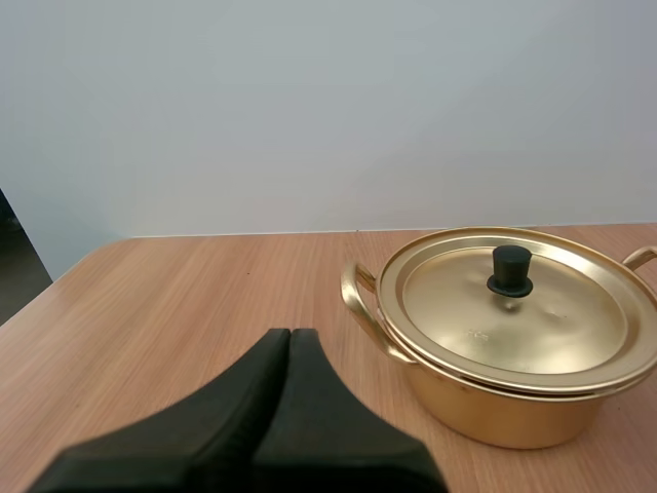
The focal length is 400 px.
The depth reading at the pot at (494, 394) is 7.6 in.
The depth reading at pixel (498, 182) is 18.0 in.
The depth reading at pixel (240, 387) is 3.1 in.
